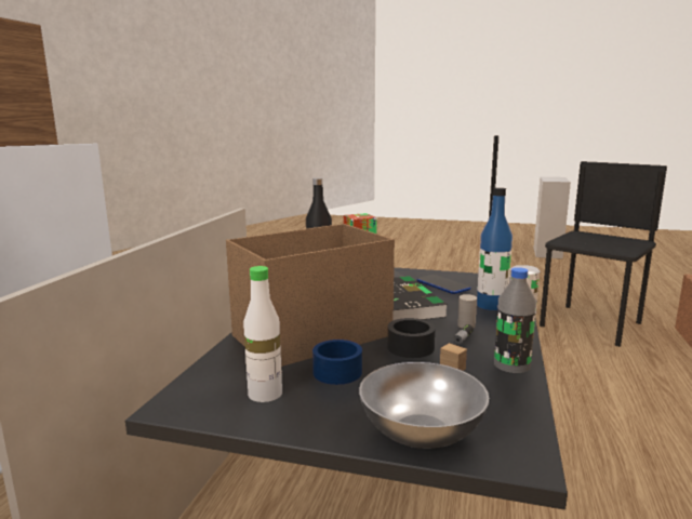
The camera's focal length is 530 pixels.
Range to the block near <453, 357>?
101.0cm
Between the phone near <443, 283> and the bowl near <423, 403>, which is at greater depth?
the phone
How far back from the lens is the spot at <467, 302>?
120.4cm
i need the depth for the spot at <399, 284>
143.5cm
